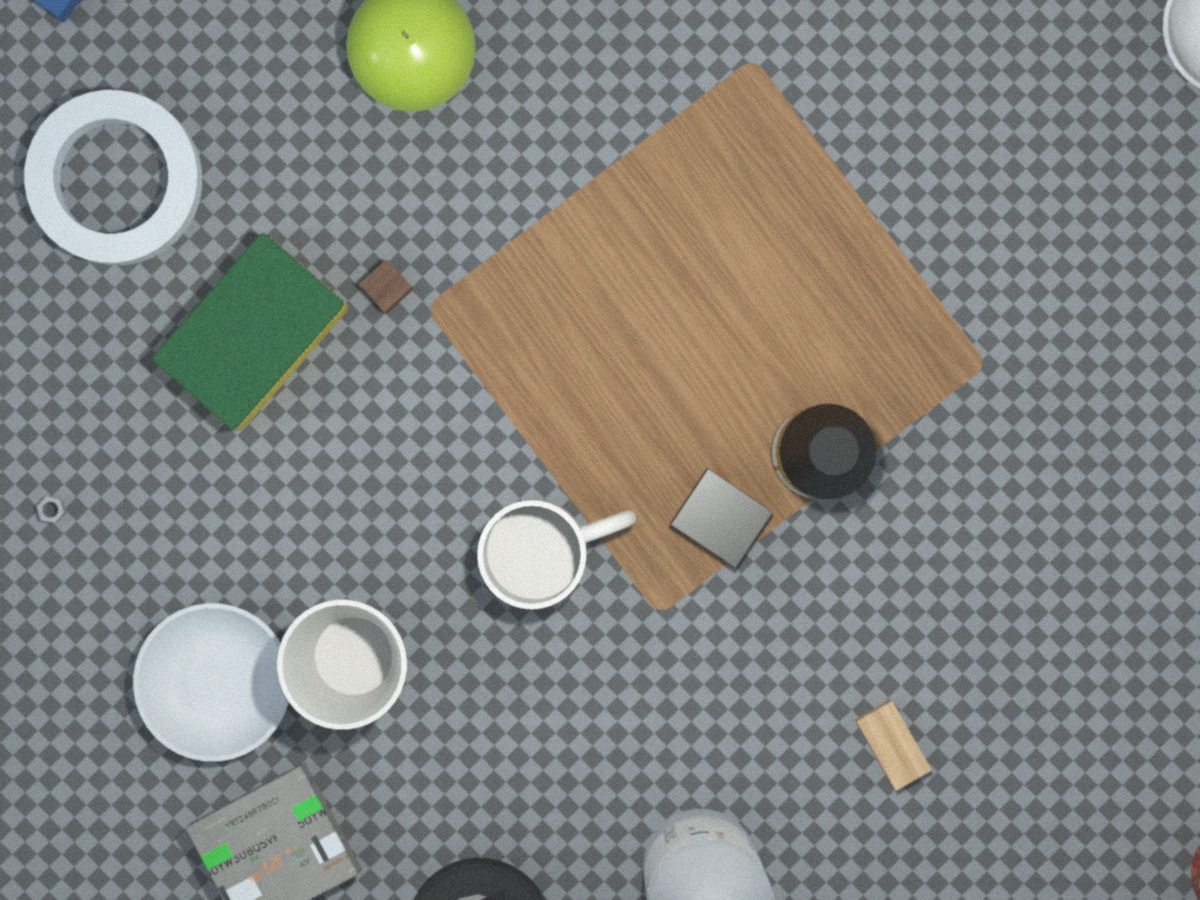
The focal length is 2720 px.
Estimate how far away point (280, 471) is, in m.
1.805
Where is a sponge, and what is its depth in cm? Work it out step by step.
Pixel: (250, 332)
Edges: (194, 396), (306, 269)
Apparent size = √((306 - 194)² + (396 - 269)²) = 169 px
True size ≈ 11.0 cm
Distance from the camera = focal length · true size / apparent size = 2720 · 11.0 / 169 = 177.0 cm
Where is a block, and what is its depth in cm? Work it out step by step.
Pixel: (721, 517)
Edges: (688, 495), (753, 539)
Apparent size = √((753 - 688)² + (539 - 495)²) = 78 px
True size ≈ 5.2 cm
Distance from the camera = focal length · true size / apparent size = 2720 · 5.2 / 78 = 181.3 cm
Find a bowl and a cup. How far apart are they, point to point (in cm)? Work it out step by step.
Bowl: pixel (210, 682), depth ≈ 180.0 cm
Cup: pixel (342, 664), depth ≈ 180.0 cm
Difference across the image ≈ 8.8 cm
Depth difference = 180.0 - 180.0 = 0.0 cm
Total distance = √(difference across the image² + depth difference²) = √(8.8² + 0.0²) = 8.8 cm
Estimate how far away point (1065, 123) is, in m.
1.807
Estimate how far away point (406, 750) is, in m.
1.803
